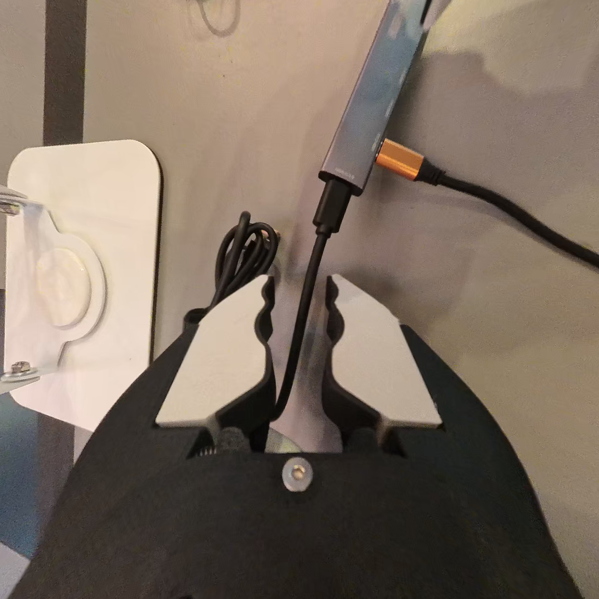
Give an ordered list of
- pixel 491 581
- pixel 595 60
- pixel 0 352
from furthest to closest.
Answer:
pixel 0 352 > pixel 595 60 > pixel 491 581

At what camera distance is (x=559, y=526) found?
0.123 meters

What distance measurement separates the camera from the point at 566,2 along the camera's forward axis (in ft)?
0.373

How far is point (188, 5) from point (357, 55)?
0.414ft

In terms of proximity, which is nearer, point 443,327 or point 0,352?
point 443,327

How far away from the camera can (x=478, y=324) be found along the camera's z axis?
5.10 inches

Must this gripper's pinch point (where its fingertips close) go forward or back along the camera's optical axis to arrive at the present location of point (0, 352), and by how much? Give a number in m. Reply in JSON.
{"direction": "forward", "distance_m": 0.099}

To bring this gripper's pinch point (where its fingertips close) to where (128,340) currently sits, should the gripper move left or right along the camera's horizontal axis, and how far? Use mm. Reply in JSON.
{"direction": "left", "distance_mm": 130}

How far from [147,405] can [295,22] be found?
21.2 centimetres

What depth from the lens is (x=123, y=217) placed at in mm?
188

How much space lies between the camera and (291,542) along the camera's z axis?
4.1cm

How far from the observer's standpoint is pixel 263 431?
0.536ft

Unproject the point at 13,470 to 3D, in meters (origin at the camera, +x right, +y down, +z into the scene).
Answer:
(-0.276, 0.165, 0.243)

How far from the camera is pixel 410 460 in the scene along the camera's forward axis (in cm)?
5.4

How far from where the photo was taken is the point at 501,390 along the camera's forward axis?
0.419 feet

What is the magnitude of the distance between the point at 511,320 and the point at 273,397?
0.125m

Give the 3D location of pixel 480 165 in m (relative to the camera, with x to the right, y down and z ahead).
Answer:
(0.091, -0.067, 0.126)

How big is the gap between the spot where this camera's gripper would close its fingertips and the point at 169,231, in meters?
0.109

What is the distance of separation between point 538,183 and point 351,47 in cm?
12.2

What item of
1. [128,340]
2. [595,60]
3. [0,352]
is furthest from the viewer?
[0,352]

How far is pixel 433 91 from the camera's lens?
0.428ft

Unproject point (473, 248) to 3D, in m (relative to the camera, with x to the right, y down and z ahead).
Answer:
(0.089, -0.026, 0.129)

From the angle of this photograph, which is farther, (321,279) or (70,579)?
(321,279)

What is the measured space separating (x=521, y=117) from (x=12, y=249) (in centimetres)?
37.8

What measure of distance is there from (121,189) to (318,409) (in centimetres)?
21.0

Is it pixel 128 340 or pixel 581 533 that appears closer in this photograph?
pixel 581 533

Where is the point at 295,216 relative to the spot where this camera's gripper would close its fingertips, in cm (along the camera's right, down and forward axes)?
(-0.3, -4.0, 1.2)
